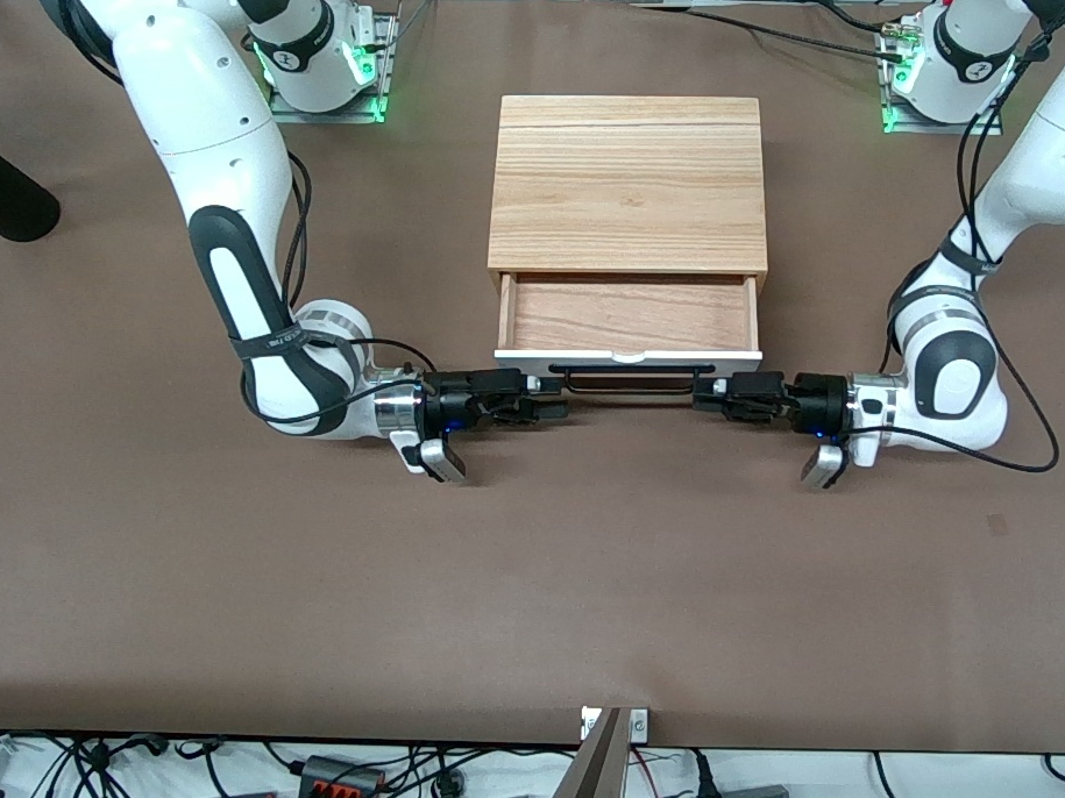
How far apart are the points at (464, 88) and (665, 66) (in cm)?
34.2
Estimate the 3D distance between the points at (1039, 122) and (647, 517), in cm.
65.7
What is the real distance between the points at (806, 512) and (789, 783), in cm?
34.1
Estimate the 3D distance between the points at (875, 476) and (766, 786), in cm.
43.1
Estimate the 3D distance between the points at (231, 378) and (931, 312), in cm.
96.6
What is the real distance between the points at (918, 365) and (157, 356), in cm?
106.3
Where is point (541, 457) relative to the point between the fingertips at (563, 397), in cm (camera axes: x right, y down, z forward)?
-4.2, 8.9, 12.8
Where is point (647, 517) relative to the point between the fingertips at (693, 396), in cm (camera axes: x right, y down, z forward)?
-5.2, 17.1, 12.5
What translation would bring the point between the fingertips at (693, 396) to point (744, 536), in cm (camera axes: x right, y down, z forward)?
8.1, 19.6, 11.6
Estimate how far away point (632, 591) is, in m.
1.02
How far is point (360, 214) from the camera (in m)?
1.21
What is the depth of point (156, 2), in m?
0.67
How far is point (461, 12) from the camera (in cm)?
133.8
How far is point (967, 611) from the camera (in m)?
1.01
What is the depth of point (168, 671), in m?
0.99
